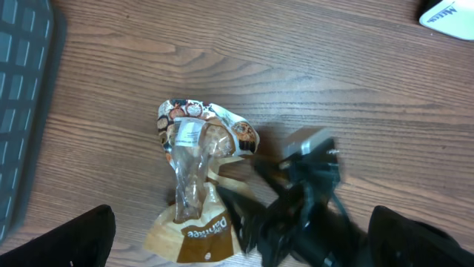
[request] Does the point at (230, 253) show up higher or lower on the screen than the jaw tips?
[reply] lower
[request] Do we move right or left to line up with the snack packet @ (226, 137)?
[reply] left
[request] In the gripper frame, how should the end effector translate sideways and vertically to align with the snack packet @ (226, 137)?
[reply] 0.014m left and 0.061m down
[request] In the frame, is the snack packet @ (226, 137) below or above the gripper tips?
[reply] above
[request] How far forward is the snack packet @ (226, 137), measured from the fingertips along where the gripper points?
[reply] 0.192m
